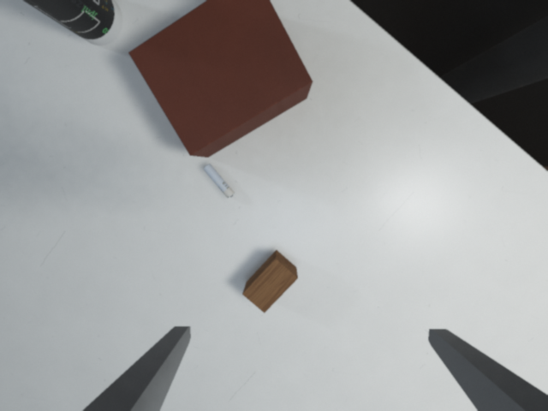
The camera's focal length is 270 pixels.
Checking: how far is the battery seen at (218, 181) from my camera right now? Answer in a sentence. The z-distance from the camera to the battery seen at (218, 181) is 12.3 in.
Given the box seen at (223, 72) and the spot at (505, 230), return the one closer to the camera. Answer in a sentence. Between the box seen at (223, 72) and the spot at (505, 230), the one that comes first in depth is the box seen at (223, 72).
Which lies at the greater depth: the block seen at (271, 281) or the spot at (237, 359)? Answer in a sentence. For the block seen at (271, 281) versus the spot at (237, 359), the deeper object is the spot at (237, 359).
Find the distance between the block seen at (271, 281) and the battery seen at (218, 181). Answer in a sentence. As the crow flies, the block seen at (271, 281) to the battery seen at (218, 181) is 5.0 in.
